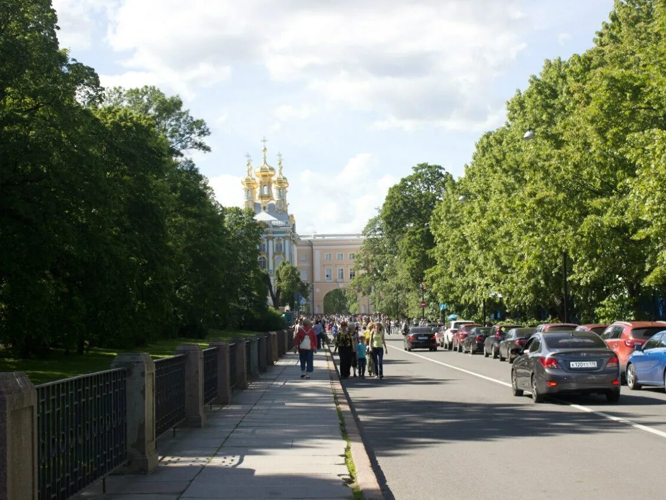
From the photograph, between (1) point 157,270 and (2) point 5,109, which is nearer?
(2) point 5,109

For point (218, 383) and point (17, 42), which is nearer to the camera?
point (218, 383)

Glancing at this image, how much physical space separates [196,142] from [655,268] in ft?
123

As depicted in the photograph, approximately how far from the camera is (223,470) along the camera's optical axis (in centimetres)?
1056

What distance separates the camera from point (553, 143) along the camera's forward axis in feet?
146

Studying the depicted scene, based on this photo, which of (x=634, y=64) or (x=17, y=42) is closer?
(x=17, y=42)

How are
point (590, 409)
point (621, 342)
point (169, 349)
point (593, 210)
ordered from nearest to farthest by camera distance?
point (590, 409) → point (621, 342) → point (593, 210) → point (169, 349)

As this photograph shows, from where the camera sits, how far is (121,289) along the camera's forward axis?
114 ft

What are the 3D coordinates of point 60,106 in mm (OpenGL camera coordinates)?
(-8175, 4298, -30924)

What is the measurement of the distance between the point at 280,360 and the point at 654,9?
2179 centimetres

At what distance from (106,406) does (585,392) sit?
40.2 ft

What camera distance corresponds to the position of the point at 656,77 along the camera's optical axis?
32.2 meters

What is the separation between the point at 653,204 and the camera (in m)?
29.3

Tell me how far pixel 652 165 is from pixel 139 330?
21.1 m

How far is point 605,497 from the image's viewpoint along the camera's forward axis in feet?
30.1

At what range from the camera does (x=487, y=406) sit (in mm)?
19717

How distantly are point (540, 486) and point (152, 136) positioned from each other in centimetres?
3439

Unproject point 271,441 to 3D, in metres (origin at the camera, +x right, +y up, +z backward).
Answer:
(-0.79, -2.46, -13.25)

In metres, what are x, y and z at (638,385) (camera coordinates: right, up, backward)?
(7.10, -3.16, -23.94)

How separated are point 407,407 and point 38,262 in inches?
526

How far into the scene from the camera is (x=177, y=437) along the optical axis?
541 inches

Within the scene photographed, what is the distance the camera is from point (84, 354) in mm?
47726

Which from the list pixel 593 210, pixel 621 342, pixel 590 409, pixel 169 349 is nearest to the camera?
pixel 590 409
